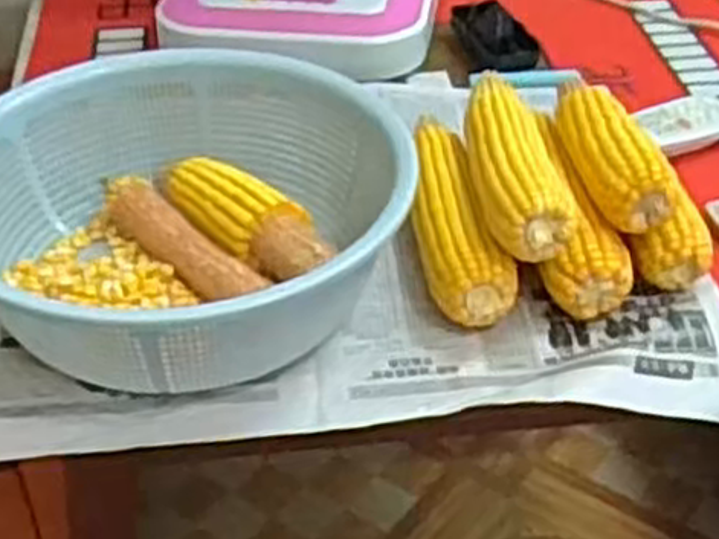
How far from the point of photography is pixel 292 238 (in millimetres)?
679

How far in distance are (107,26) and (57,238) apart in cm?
35.9

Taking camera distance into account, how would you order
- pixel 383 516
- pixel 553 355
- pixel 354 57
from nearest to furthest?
pixel 553 355, pixel 354 57, pixel 383 516

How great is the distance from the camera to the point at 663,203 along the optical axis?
683 mm

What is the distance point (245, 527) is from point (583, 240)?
2.697ft

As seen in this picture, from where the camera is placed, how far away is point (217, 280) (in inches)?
27.52

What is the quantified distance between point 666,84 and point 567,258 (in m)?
0.342

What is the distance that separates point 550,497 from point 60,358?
0.903 m

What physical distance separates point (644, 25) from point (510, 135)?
0.398 meters

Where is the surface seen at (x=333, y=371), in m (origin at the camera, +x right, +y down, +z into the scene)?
(-0.016, 0.063, 0.678)

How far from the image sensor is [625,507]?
137.8cm

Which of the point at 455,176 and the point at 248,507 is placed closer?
the point at 455,176

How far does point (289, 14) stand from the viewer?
967 mm

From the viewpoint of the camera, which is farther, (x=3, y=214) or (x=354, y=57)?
(x=354, y=57)

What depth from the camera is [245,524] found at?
1386 millimetres

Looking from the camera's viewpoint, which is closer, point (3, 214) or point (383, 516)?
point (3, 214)

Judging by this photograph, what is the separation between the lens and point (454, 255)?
0.692m

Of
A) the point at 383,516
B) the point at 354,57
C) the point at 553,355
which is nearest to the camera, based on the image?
the point at 553,355

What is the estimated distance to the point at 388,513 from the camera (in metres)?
1.383

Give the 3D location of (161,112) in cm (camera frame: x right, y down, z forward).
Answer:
(-14.6, -11.5, 81.4)

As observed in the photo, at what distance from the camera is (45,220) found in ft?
2.532

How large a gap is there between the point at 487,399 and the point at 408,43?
0.398 metres

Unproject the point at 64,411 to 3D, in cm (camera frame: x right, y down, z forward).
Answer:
(-17.2, 8.3, 64.7)
